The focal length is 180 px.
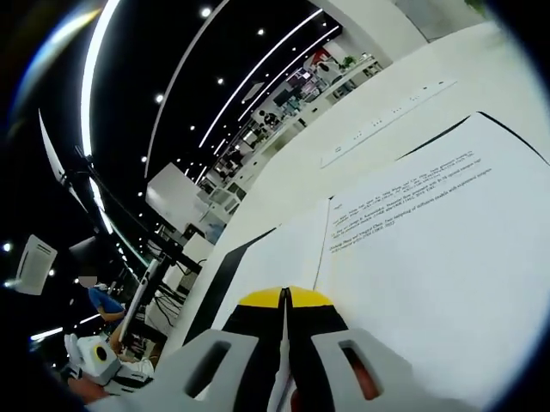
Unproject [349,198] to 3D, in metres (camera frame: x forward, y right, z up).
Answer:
(0.167, 0.065, 0.011)

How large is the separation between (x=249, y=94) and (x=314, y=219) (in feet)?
20.783

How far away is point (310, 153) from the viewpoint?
443mm

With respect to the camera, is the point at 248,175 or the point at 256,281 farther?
the point at 248,175

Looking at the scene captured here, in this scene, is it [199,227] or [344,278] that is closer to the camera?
[344,278]

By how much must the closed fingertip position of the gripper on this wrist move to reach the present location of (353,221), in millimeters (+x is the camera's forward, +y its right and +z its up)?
(17, 55, 53)

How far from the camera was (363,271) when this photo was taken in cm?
10.2

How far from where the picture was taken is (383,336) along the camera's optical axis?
0.205 feet

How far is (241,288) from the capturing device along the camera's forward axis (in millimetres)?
226

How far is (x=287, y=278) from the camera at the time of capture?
0.537 ft

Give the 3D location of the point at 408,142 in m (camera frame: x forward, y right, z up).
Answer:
(0.157, 0.142, 0.076)

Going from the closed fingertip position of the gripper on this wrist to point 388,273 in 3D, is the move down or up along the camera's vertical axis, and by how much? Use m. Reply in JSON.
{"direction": "up", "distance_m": 0.026}

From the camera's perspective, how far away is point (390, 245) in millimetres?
98

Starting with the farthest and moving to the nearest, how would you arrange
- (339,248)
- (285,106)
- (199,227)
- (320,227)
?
1. (285,106)
2. (199,227)
3. (320,227)
4. (339,248)

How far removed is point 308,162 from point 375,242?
30.9 cm

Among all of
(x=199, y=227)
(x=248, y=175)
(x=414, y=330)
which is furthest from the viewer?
(x=199, y=227)

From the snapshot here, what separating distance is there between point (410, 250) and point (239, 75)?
5.190 metres

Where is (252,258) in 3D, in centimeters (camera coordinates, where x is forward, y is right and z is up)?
(26.9, -4.5, -7.4)

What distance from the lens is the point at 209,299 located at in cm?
29.5

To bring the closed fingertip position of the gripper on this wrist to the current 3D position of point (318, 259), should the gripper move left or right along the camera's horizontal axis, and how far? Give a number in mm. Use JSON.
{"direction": "right", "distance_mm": 27}

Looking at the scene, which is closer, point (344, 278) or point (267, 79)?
point (344, 278)

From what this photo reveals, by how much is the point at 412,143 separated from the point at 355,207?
103mm

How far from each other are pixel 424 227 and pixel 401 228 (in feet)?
0.054

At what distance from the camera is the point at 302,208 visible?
10.19 inches

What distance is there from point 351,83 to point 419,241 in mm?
4760

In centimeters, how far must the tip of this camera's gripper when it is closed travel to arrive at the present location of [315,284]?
2.3

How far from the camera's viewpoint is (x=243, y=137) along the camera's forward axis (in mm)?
5254
